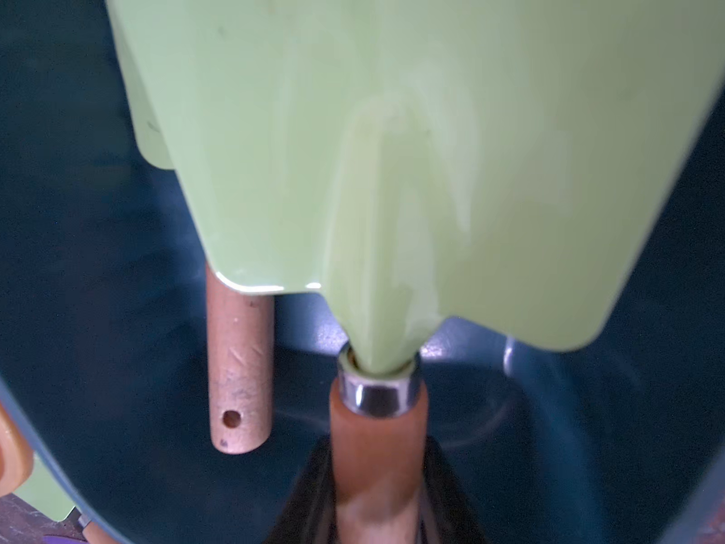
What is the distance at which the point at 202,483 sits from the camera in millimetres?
128

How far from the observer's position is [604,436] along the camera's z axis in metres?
0.07

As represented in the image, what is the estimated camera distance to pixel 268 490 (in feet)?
0.43

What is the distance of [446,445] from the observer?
133 mm

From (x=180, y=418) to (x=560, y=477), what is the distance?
0.471 ft

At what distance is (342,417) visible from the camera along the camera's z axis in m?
0.07

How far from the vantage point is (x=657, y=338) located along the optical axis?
2.39 inches

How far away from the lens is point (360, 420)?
0.216 feet

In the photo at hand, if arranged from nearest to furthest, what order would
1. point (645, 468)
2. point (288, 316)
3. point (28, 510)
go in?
point (645, 468) < point (288, 316) < point (28, 510)

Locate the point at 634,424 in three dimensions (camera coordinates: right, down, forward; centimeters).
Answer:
(6.1, 3.2, 6.6)

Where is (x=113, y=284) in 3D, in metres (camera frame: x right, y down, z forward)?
(-0.085, 0.004, 0.107)

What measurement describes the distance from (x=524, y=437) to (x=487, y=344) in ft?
0.11

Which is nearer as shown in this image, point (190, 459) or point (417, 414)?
point (417, 414)

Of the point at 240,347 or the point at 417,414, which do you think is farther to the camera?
the point at 240,347

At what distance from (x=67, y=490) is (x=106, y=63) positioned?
127 mm

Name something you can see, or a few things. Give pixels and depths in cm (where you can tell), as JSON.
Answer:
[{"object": "green shovel", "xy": [419, 164]}, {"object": "blue tub", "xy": [66, 283], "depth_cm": 9.5}]

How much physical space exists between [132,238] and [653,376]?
0.507 feet

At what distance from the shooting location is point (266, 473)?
0.449 ft
